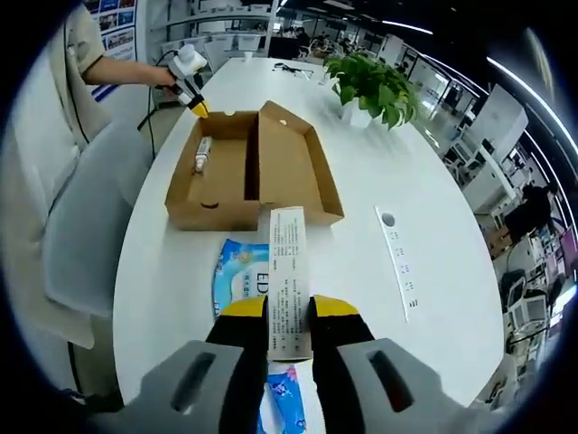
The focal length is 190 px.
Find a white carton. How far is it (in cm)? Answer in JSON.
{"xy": [290, 338], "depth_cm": 9.8}
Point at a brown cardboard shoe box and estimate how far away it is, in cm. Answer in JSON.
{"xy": [265, 162], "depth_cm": 33.6}
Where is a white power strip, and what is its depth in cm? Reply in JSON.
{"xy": [392, 230], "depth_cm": 40.7}
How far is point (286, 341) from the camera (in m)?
0.097
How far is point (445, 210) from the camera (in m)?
0.502
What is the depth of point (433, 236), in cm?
42.3
